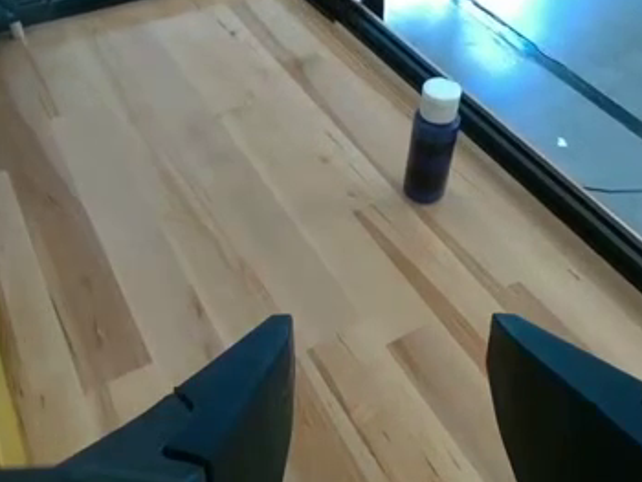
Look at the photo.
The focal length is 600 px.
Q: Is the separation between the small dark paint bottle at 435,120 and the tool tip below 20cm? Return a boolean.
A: False
